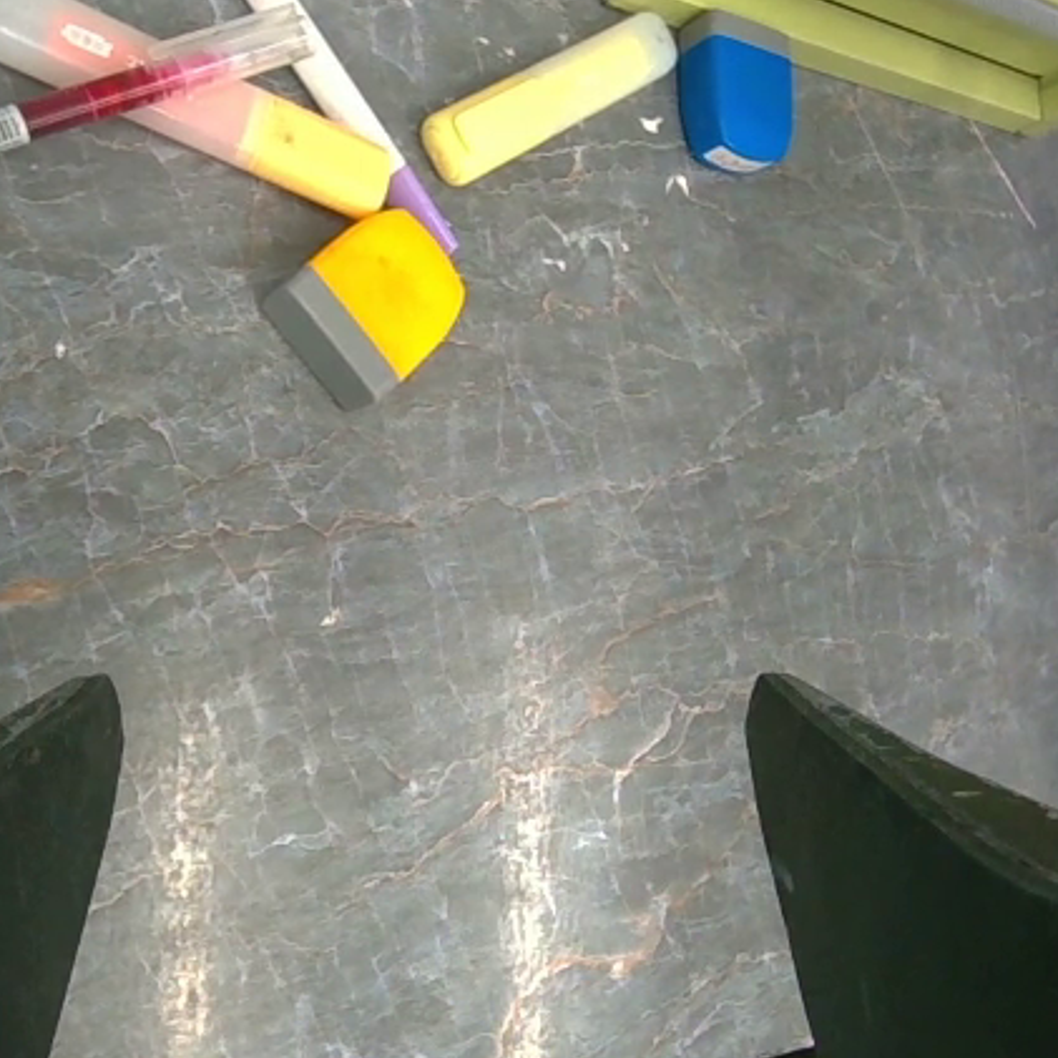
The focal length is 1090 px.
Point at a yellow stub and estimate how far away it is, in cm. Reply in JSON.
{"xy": [380, 267], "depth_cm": 31.8}
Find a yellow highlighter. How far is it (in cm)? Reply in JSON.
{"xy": [536, 104], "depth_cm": 35.7}
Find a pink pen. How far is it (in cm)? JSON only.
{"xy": [227, 54], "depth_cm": 28.9}
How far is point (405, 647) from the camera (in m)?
0.339
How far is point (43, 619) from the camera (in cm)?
28.3
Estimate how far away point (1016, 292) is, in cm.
52.8
